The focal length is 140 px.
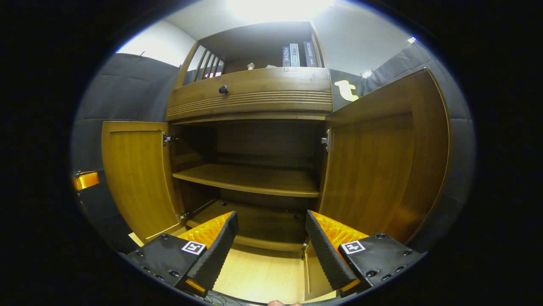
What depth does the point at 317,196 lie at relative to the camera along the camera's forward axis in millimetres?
339

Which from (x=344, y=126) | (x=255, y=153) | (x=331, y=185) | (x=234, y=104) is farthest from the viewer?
(x=255, y=153)

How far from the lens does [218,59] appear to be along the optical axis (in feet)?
2.144

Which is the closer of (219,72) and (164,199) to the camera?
(164,199)

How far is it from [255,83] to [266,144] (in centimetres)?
39.8

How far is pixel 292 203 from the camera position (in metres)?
0.713

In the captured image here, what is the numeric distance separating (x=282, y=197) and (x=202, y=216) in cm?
44.3

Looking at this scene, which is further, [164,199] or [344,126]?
[164,199]

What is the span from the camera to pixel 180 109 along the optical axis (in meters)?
0.369

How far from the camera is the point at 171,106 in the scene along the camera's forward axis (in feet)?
1.237

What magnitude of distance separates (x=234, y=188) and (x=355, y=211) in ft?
1.086

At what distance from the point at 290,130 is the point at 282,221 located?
0.509 metres

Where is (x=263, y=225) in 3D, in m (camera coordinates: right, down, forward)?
(-0.040, 0.360, 0.555)

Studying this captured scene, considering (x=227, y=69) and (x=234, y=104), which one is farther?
(x=227, y=69)

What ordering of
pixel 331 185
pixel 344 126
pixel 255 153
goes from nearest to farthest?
pixel 344 126
pixel 331 185
pixel 255 153

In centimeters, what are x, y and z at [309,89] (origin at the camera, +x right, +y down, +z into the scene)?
(9.4, -19.0, 29.7)

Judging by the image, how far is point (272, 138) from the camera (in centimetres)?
67.8

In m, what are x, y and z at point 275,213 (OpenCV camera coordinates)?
(0.015, 0.345, 0.666)

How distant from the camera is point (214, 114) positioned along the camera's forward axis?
350 millimetres

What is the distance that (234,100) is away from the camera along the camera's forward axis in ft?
1.096

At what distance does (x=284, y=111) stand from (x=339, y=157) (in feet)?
0.598

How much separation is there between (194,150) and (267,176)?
1.228 ft

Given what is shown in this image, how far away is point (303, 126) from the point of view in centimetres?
64.1
